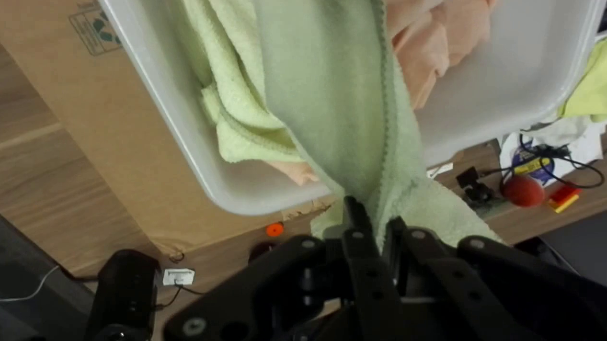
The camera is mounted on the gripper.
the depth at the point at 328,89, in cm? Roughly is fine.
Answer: Approximately 18 centimeters.
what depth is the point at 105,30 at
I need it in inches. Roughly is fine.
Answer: Around 10 inches.
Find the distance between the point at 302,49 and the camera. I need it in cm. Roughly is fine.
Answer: That's 17 centimeters.
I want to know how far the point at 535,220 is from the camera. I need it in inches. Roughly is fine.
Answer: Around 39 inches.
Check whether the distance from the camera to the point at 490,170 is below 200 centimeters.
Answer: yes
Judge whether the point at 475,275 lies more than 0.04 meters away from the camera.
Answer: yes
